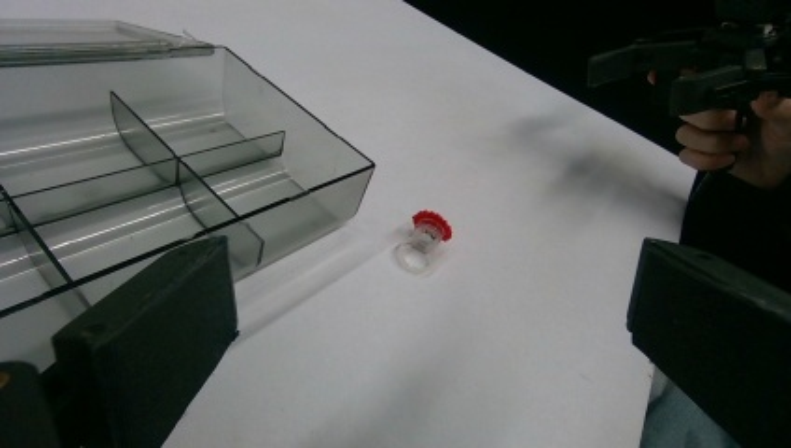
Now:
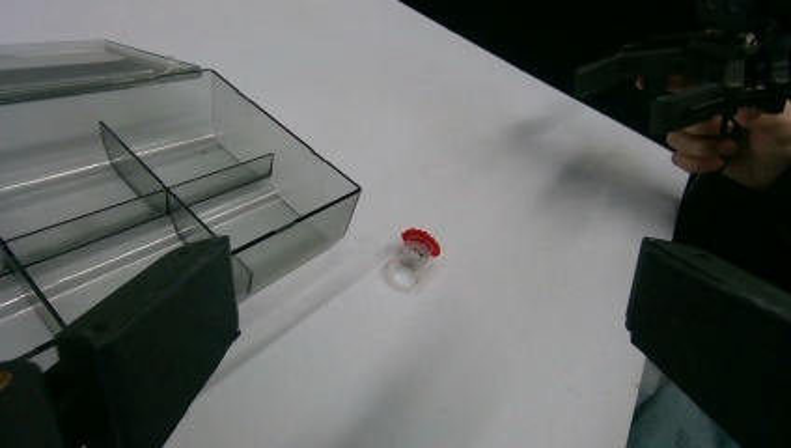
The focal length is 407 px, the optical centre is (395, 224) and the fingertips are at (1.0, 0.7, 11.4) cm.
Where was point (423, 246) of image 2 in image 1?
[435, 229]
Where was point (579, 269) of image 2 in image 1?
[587, 262]
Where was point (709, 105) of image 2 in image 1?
[732, 87]
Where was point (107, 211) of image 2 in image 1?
[114, 176]
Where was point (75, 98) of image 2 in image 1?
[88, 66]
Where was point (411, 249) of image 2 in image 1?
[422, 231]
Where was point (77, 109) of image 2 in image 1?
[89, 79]
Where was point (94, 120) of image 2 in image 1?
[105, 92]
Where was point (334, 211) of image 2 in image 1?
[348, 186]
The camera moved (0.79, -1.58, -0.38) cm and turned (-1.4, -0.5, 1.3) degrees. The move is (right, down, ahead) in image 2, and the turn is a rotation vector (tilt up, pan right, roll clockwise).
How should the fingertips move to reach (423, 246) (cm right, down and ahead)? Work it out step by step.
Same point in image 1: (435, 229)
Lens distortion: small
Without the rotation = (435, 229) rotated by (1.4, 0.5, -1.3) degrees = (439, 218)
Parallax in y = 218 - 246 = -28 px
Pixels from centre = 218 - 224 = -6 px
Depth = (focal length * move down - pixels from centre * move ahead) / parallax = (407 * (-1.58) - (-6) * (-0.38)) / (-28) = (-643.06 - 2.28) / (-28) = -645.34 / (-28) = 23.0 cm
Right of the camera = (x - centre x) * depth / focal length = (423 - 395) * 23.0 / 407 = 1.6 cm
Down from the camera = (y - centre y) * depth / focal length = (246 - 224) * 23.0 / 407 = 1.2 cm
From the fingertips = (right, down, depth) - fingertips = (1.6, 1.2, 23.0) - (1.0, 0.7, 11.4) = (0.6, 0.5, 11.6) cm
Would the fingertips close on that exact spot? no
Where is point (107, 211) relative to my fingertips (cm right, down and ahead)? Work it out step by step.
Same point in image 1: (114, 176)
Lens distortion: small
Without the rotation = (114, 176) rotated by (1.4, 0.5, -1.3) degrees = (117, 173)
Parallax in y = 173 - 211 = -38 px
Pixels from centre = 173 - 224 = -51 px
Depth = (focal length * move down - pixels from centre * move ahead) / parallax = (407 * (-1.58) - (-51) * (-0.38)) / (-38) = (-643.06 - 19.38) / (-38) = -662.44 / (-38) = 17.4 cm
Right of the camera ≈ -12.5 cm
Down from the camera ≈ -0.5 cm
From the fingertips = (right, down, depth) - fingertips = (-12.5, -0.5, 17.4) - (1.0, 0.7, 11.4) = (-13.5, -1.2, 6.0) cm
Would the fingertips close on that exact spot? no
